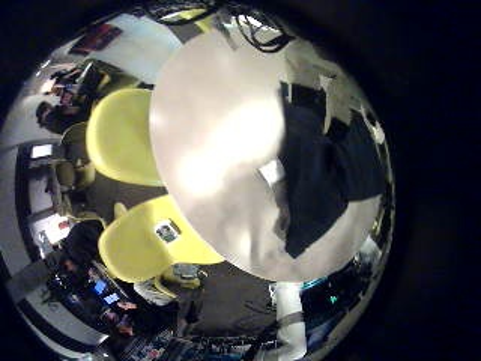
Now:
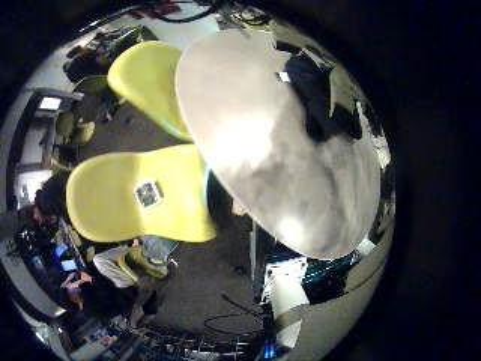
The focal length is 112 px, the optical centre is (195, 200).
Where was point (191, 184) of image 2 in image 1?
hidden
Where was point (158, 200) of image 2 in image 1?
[177, 237]
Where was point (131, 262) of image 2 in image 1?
[166, 281]
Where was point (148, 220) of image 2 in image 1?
[173, 252]
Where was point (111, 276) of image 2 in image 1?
[152, 297]
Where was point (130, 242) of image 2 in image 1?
hidden
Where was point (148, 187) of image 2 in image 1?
[165, 228]
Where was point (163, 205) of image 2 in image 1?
[182, 239]
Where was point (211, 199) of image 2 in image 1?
hidden
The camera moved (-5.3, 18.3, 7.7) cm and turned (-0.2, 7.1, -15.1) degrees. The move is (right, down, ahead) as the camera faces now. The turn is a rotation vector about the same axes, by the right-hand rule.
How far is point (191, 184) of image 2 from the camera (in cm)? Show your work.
Match in image 1: hidden, so can't triangulate
Depth by eye ≈ 55.5 cm
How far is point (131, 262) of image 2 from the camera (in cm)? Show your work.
Match in image 1: (166, 281)
Lens distortion: too large to triangulate
Depth by eye ≈ 108.4 cm
